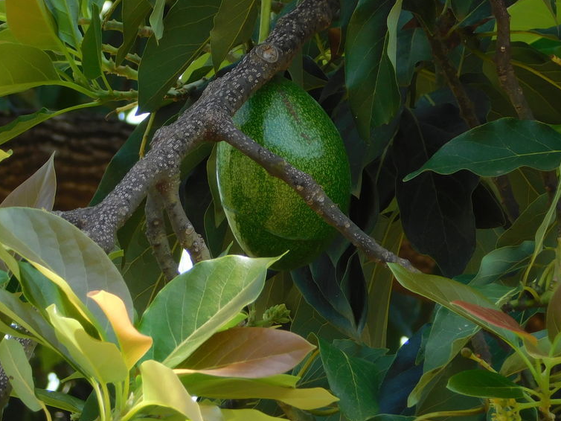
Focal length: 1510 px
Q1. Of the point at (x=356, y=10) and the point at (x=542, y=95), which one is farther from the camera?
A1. The point at (x=542, y=95)

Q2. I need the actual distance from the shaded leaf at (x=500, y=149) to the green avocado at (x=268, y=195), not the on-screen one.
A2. Approximately 16.3 cm

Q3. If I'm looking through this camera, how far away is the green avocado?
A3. Approximately 105.2 cm

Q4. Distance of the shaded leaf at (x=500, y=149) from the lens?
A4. Approximately 103.4 cm

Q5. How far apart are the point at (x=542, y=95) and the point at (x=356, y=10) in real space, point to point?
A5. Approximately 31.2 cm

